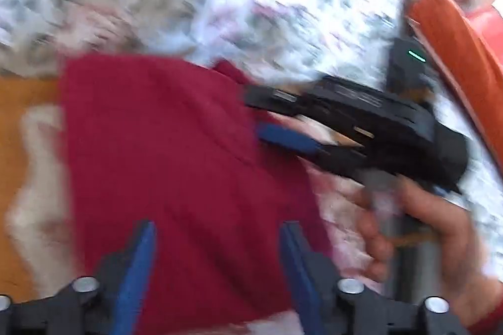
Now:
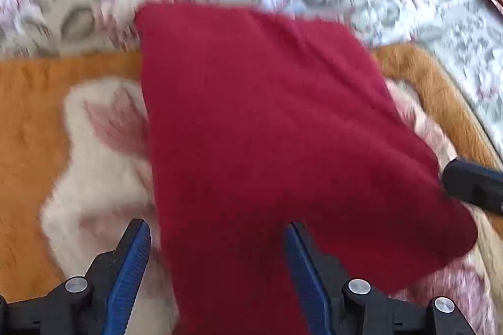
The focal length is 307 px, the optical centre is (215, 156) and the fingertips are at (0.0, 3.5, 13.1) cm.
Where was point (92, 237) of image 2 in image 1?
[52, 242]
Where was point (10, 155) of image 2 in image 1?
out of view
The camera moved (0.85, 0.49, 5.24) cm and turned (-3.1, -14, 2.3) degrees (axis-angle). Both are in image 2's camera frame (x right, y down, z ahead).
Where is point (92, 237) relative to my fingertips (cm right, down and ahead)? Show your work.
Match in image 1: (52, 242)
Lens distortion: too large to triangulate
Estimated depth: about 17.5 cm
Right of the camera: about -7.7 cm
Down from the camera: about 5.1 cm
From the fingertips = (right, down, depth) - fingertips = (-7.7, 5.1, 17.5) - (0.0, 3.5, 13.1) = (-7.7, 1.6, 4.4) cm
Would the fingertips close on that exact spot? no
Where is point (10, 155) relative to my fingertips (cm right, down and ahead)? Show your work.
Match in image 1: out of view, so can't triangulate
Estimated depth: about 19.7 cm
Right of the camera: about -15.7 cm
Down from the camera: about 0.0 cm
From the fingertips = (right, down, depth) - fingertips = (-15.7, 0.0, 19.7) - (0.0, 3.5, 13.1) = (-15.7, -3.5, 6.6) cm
Would the fingertips close on that exact spot? no
